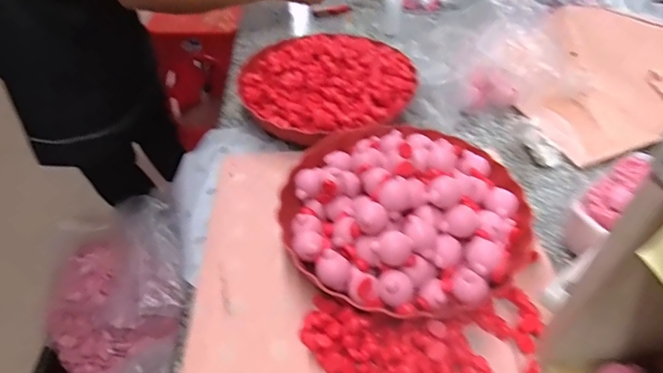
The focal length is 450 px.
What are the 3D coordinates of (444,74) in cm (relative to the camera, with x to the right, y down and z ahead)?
(16.2, -16.1, 65.4)

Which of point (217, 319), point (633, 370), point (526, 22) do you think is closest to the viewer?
point (633, 370)

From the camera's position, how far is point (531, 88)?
2.083 feet

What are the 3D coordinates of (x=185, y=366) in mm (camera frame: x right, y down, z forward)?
(-122, 151, 379)

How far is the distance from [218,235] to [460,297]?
0.823 feet

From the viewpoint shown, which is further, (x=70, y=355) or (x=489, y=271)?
(x=70, y=355)

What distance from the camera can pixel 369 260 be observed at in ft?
1.315

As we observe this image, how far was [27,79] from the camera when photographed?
0.843 m

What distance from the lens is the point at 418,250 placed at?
39.8 cm

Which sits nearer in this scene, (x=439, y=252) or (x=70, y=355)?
(x=439, y=252)

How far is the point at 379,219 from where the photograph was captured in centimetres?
39.8

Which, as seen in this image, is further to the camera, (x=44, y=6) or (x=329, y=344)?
(x=44, y=6)

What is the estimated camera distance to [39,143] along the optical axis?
0.917 meters

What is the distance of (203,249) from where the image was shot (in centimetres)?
47.1

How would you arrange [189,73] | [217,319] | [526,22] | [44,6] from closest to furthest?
1. [217,319]
2. [526,22]
3. [44,6]
4. [189,73]

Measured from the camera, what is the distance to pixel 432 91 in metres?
0.627

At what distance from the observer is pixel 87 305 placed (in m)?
1.036

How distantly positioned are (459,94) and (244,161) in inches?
11.52

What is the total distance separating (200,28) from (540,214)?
119.5 cm

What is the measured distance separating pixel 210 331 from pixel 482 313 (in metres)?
0.242

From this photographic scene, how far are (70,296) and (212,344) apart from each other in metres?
0.839

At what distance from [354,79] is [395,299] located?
307mm

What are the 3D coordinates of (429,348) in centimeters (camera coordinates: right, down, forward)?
(8.0, 13.2, 36.9)
